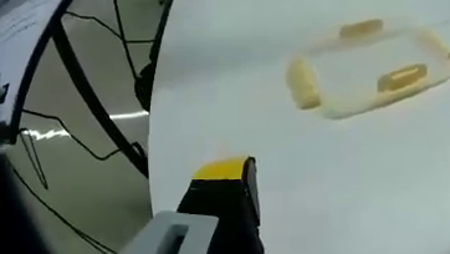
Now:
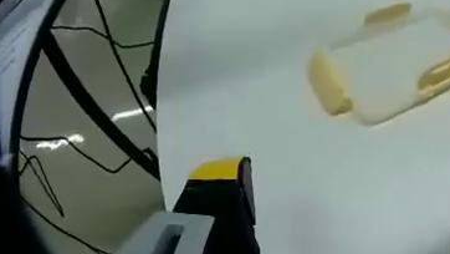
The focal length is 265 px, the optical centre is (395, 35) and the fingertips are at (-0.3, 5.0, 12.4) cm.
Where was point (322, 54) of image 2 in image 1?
[301, 59]
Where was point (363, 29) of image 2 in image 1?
[338, 40]
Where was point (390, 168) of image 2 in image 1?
[348, 156]
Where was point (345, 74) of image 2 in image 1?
[318, 76]
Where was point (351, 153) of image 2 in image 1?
[315, 141]
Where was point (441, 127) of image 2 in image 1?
[398, 126]
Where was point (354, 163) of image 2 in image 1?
[317, 149]
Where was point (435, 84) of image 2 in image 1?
[396, 88]
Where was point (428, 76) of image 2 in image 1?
[387, 80]
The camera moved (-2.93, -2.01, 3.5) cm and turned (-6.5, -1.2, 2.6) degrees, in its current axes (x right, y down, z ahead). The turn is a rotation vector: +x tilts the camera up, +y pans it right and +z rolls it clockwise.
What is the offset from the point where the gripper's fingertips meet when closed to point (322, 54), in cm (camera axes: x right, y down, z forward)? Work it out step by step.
Same point in image 1: (301, 59)
Lens distortion: too large to triangulate
Estimated depth ≈ 25.8 cm
Right of the camera ≈ -7.3 cm
Down from the camera ≈ 1.9 cm
From the fingertips = (right, down, depth) − fingertips = (-7.3, 1.9, 25.8) − (-0.3, 5.0, 12.4) = (-7.0, -3.1, 13.4) cm
Between the fingers? no
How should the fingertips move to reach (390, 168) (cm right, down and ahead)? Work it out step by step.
Same point in image 1: (348, 156)
Lens distortion: large, but it mostly cancels out here
Corrected for the turn = (348, 156) rotated by (6.5, 1.2, -2.6) degrees = (360, 123)
Disparity in y = 123 − 168 = -45 px
Pixels from centre = 123 − 35 = 88 px
Depth = (focal length × move down − pixels from centre × move ahead) / disparity = (265 × (-2.01) − 88 × 3.5) / (-45) = (-532.65 − 308) / (-45) = -840.65 / (-45) = 18.7 cm
Right of the camera ≈ -0.4 cm
Down from the camera ≈ 10.4 cm
From the fingertips = (right, down, depth) − fingertips = (-0.4, 10.4, 18.7) − (-0.3, 5.0, 12.4) = (-0.1, 5.4, 6.3) cm
Between the fingers? no
